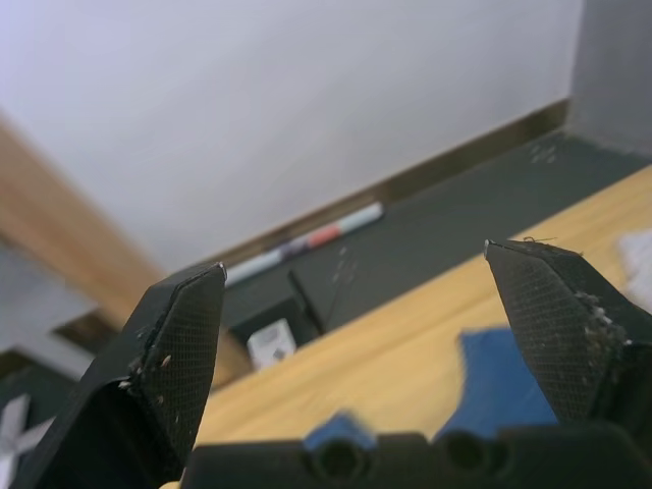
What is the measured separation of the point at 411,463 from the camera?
0.170 feet

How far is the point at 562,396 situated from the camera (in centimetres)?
7.5

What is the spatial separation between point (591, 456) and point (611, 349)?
0.064 ft

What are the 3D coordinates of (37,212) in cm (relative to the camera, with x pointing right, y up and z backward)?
(-15.5, 1.5, -21.1)

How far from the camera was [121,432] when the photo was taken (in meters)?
0.061

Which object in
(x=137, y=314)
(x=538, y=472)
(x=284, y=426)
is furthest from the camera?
(x=284, y=426)

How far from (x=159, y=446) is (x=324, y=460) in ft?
0.104

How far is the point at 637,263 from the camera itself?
28.1 cm

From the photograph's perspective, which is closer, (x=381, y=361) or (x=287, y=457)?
(x=287, y=457)

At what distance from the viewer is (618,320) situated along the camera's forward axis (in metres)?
0.063

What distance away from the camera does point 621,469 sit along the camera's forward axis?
0.047 metres

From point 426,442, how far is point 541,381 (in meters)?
0.042

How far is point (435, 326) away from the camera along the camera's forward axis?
12.05 inches

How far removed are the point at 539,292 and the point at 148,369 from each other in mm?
74

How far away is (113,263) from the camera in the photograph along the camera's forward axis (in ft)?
0.838

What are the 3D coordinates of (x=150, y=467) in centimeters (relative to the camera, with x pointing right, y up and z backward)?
(-3.0, -3.8, -6.7)

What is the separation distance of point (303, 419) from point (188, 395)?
0.238 meters

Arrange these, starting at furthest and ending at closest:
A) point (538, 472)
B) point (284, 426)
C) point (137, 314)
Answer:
point (284, 426)
point (137, 314)
point (538, 472)

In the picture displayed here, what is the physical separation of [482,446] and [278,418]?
10.68 inches

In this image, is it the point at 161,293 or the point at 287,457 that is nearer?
the point at 287,457

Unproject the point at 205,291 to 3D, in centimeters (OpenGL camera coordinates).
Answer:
(-2.8, -1.2, -9.1)

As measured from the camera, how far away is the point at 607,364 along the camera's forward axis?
0.205 feet

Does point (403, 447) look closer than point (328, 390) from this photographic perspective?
Yes
